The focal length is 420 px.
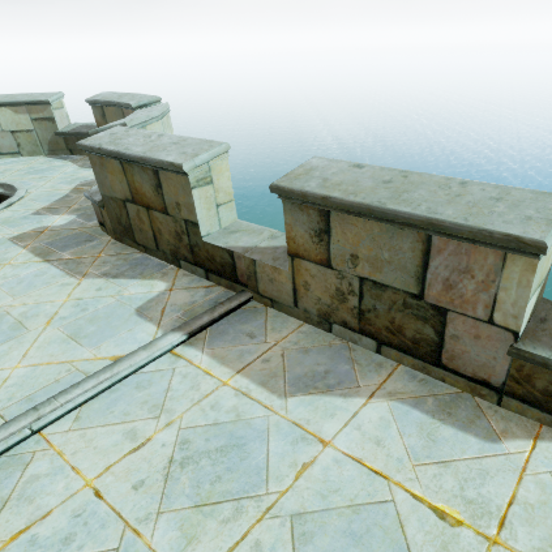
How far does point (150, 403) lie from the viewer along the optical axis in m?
3.62

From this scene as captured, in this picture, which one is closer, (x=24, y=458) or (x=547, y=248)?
(x=547, y=248)

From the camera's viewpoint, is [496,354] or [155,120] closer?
[496,354]

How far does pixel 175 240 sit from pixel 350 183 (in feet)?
9.34

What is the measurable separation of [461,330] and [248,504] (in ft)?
6.50

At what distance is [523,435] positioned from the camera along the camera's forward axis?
282cm

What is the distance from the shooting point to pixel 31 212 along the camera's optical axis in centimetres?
855

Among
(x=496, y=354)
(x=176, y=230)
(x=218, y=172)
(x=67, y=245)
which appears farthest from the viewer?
(x=67, y=245)

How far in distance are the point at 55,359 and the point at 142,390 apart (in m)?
1.13

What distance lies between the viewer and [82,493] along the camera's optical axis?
293cm

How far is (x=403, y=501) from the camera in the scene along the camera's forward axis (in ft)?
8.27

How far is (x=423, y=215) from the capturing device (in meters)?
2.88

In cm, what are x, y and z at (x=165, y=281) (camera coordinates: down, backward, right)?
(9, -558, -138)

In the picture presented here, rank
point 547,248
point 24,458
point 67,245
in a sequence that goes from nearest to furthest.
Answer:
point 547,248 → point 24,458 → point 67,245

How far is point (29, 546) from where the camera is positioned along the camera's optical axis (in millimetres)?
2651

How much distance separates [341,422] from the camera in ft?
10.4

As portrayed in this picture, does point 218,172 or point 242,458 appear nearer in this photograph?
point 242,458

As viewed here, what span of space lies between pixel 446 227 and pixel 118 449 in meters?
2.90

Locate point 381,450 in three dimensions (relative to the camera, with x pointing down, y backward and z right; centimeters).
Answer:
(127, -288, 77)

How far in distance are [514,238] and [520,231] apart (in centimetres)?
7

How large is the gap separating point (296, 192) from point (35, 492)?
2.92 metres

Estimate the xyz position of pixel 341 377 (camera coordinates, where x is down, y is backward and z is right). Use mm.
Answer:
(909, -3613, 591)

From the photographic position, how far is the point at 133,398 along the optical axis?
12.1 ft
